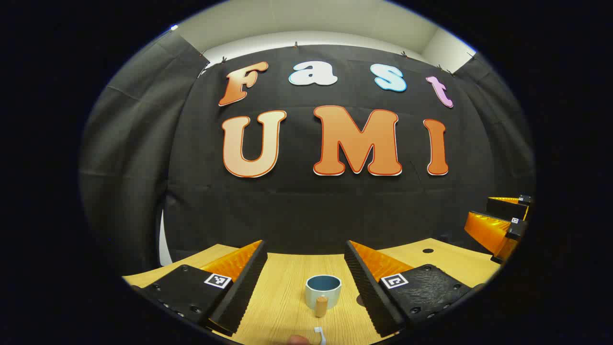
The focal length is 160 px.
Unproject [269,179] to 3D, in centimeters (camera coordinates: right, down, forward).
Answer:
(-15.5, 1.9, 65.2)

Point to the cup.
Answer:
(323,288)

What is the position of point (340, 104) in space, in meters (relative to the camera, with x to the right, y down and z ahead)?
(0.160, -0.373, 0.624)

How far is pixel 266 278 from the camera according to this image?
1.194ft

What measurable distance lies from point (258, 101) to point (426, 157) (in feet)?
2.777

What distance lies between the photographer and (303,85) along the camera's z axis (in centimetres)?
63.0

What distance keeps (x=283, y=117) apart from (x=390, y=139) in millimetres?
496

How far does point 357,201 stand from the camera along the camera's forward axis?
648 millimetres

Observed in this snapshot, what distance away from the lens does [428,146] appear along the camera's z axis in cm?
52.6

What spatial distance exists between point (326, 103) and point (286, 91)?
209 mm

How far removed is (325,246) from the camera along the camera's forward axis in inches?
24.90

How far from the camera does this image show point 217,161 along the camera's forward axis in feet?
2.141

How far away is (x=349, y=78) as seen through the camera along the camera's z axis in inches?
24.66

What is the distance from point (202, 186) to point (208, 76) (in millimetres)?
833

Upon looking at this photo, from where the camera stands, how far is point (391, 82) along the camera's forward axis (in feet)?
1.999
